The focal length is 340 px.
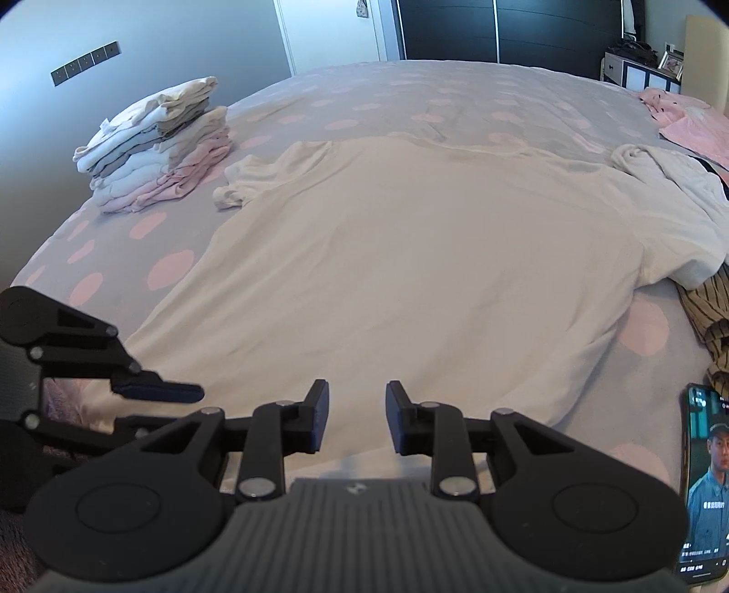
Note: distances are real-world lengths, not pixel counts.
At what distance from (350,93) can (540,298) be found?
0.873 m

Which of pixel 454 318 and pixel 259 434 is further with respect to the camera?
pixel 454 318

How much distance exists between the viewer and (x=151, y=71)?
1368 millimetres

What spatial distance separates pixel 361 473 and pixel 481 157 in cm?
45.8

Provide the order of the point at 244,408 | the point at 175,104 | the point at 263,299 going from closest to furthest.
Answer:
the point at 244,408, the point at 263,299, the point at 175,104

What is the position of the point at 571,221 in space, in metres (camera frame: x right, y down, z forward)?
(0.241, -0.098, 0.326)

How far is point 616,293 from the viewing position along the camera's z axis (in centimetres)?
24.1

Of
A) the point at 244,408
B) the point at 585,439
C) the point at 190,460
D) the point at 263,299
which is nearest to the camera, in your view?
the point at 190,460

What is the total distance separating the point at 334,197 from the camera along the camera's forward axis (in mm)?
410

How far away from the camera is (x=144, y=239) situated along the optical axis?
0.443 m

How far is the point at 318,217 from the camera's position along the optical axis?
15.16 inches

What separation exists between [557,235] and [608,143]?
0.408 meters

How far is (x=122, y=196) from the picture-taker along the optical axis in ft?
1.730

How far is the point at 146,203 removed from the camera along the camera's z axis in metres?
0.517

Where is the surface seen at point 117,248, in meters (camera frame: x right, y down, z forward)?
(-0.395, -0.096, 0.450)

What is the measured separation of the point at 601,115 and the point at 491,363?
84.8 cm

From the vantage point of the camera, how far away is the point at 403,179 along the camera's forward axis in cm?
42.2

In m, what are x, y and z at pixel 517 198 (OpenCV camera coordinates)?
(0.190, -0.131, 0.365)

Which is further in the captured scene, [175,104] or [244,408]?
[175,104]

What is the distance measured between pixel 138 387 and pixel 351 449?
141 millimetres

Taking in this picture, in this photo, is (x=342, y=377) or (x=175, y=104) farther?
(x=175, y=104)

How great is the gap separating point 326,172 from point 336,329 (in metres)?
0.292

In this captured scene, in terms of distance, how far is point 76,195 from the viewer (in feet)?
4.057
